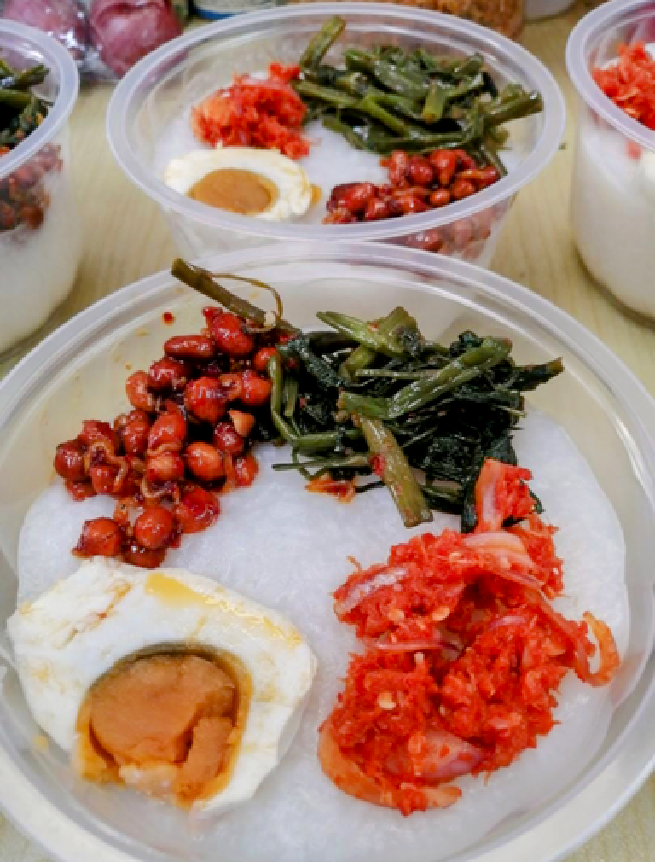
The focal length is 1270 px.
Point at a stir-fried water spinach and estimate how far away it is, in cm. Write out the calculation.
Location: (391, 403)
Edges: (173, 273), (514, 451)
Size in the image = sqrt((514 - 173)^2 + (451 - 273)^2) = 385 px
Real size ≈ 8.2 cm
Distance = focal length * real size / size in the image = 1270 * 8.2 / 385 = 27.0 cm
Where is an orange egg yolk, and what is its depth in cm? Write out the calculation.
Location: (161, 726)
Edges: (79, 745), (237, 709)
Size in the image = sqrt((237 - 79)^2 + (745 - 709)^2) = 162 px
Real size ≈ 2.9 cm
Distance = focal length * real size / size in the image = 1270 * 2.9 / 162 = 22.7 cm
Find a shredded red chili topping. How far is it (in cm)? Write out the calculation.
Location: (456, 656)
Edges: (367, 799), (527, 471)
Size in the image = sqrt((527 - 367)^2 + (799 - 471)^2) = 365 px
Real size ≈ 6.6 cm
Distance = focal length * real size / size in the image = 1270 * 6.6 / 365 = 23.0 cm
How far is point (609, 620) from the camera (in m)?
0.243
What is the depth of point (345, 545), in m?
0.262
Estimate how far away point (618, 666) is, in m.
0.232
